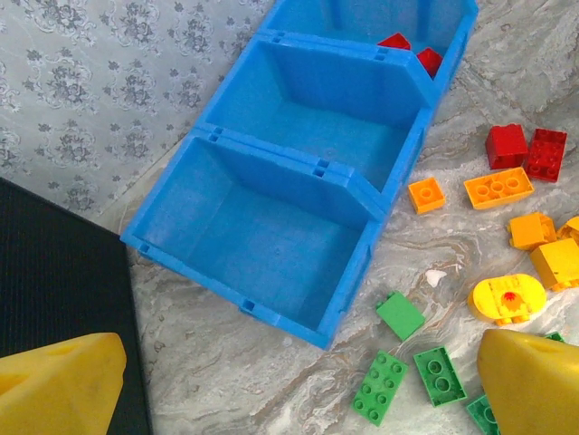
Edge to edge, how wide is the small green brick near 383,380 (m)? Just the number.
0.031

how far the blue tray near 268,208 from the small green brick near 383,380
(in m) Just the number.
0.246

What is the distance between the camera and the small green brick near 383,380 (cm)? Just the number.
34.8

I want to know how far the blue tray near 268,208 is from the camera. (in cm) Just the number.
47.5

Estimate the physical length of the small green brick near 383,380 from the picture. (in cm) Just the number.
6.3

